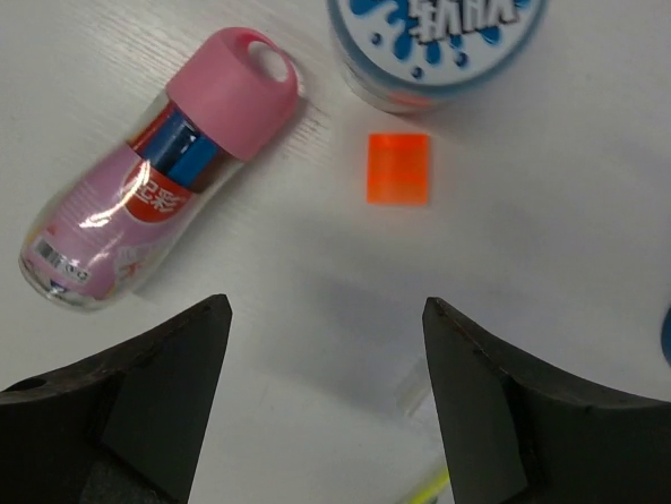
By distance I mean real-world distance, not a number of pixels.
Measured point to point, the point at (x=274, y=370) and the point at (x=540, y=42) are 19.8 centimeters apart.
Measured point to point, the point at (x=420, y=15) and the point at (x=570, y=359) are 18.3 centimeters apart.
Measured point to point, the point at (x=612, y=20) and the point at (x=310, y=493) are 27.5 centimeters apart.
